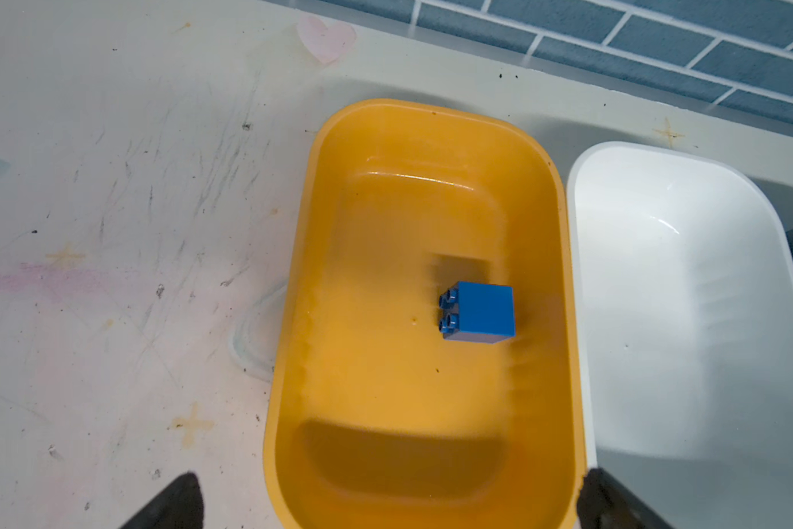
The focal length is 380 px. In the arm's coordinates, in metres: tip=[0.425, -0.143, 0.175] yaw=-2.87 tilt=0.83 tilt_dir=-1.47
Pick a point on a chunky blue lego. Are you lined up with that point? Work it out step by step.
Chunky blue lego: at (478, 306)
Going straight down, the gripper lands at: (339, 442)
Error right in the picture ≈ 0.085 m
Error up in the picture ≈ 0.076 m
Picture right, in the arm's axes = (cos(yaw), sin(yaw)) = (cos(-2.87), sin(-2.87)) = (-0.963, -0.268)
Picture up, in the arm's axes = (-sin(yaw), cos(yaw)) = (0.268, -0.963)
Move = error right × picture right + error up × picture up = 0.085 × (-0.963, -0.268) + 0.076 × (0.268, -0.963) = (-0.061, -0.096) m
New position = tip + move = (0.425, -0.143) + (-0.061, -0.096) = (0.364, -0.239) m
Length of the move = √((-0.061)² + (-0.096)²) = 0.114 m
Lined up (within 0.02 m)? 0.114 ≥ 0.02, so no
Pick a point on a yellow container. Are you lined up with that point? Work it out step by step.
Yellow container: at (424, 461)
Going straight down, the gripper lands at: (339, 442)
Error right in the picture ≈ 0.055 m
Error up in the picture ≈ -0.011 m
Picture right, in the arm's axes = (cos(yaw), sin(yaw)) = (cos(-2.87), sin(-2.87)) = (-0.963, -0.268)
Picture up, in the arm's axes = (-sin(yaw), cos(yaw)) = (0.268, -0.963)
Move = error right × picture right + error up × picture up = 0.055 × (-0.963, -0.268) + (-0.011) × (0.268, -0.963) = (-0.056, -0.004) m
New position = tip + move = (0.425, -0.143) + (-0.056, -0.004) = (0.369, -0.147) m
Length of the move = √((-0.056)² + (-0.004)²) = 0.056 m
Lined up (within 0.02 m)? 0.056 ≥ 0.02, so no
